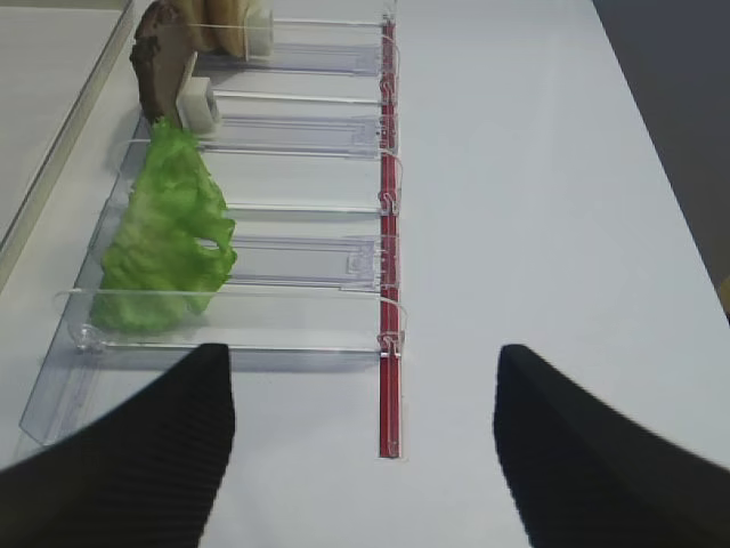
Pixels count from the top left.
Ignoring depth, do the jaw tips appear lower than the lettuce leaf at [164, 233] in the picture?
yes
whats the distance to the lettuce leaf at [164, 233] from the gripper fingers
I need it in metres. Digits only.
0.198
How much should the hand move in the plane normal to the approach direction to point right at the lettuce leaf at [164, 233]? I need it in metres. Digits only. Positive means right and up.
(-0.103, -0.026)
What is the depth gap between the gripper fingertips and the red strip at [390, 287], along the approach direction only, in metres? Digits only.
0.204
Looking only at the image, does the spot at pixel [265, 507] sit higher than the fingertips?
no
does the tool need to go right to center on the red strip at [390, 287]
yes
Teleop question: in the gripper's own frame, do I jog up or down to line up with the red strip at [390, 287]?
down
